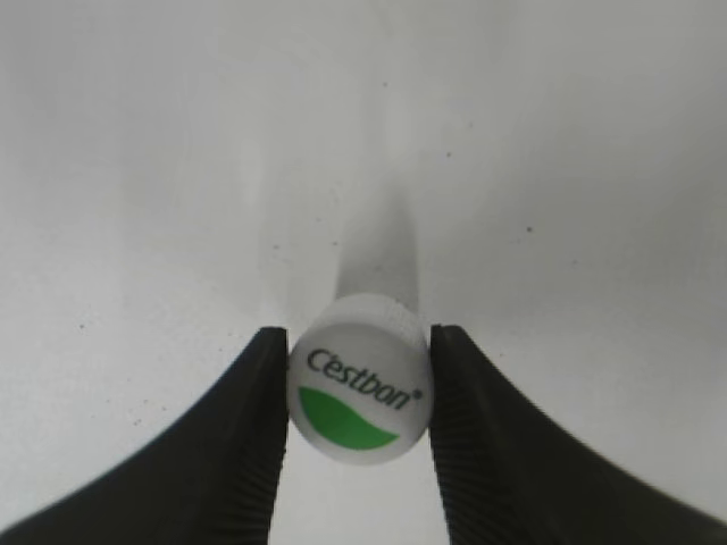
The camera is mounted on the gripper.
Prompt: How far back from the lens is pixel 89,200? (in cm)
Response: 12.8 centimeters

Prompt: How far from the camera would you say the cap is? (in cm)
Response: 10.5 centimeters

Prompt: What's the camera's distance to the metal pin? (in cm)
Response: The camera can't see the metal pin from here.

